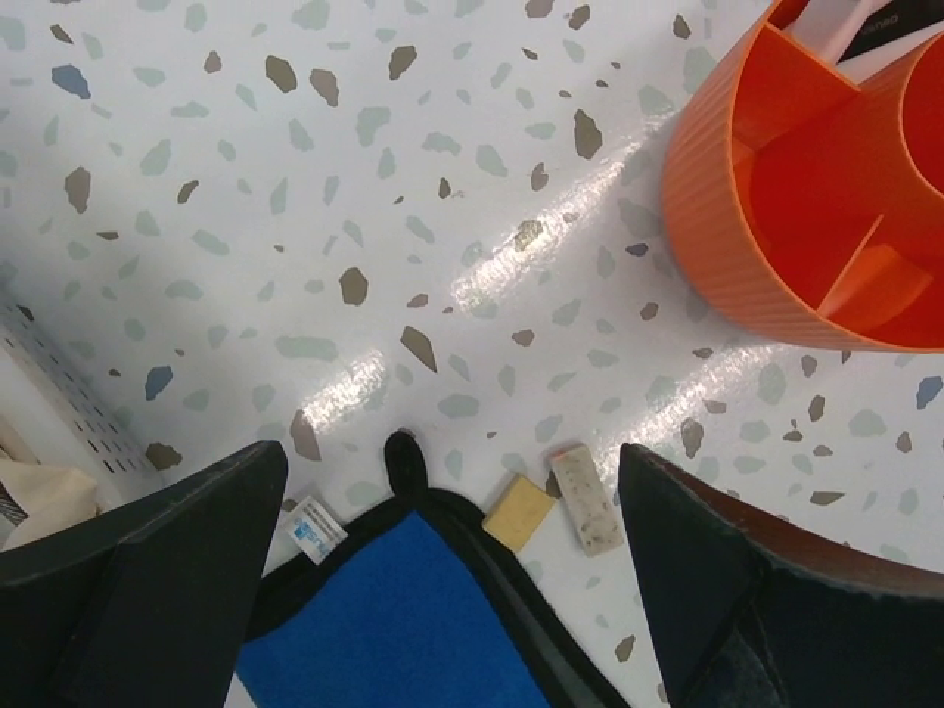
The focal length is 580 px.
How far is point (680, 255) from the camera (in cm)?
27.0
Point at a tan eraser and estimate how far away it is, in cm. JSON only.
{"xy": [522, 508], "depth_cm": 28.2}
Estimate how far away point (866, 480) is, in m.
0.30
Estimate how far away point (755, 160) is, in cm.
26.7
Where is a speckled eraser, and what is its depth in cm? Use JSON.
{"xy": [584, 494], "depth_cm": 28.4}
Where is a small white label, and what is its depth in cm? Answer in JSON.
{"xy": [313, 530], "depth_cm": 28.4}
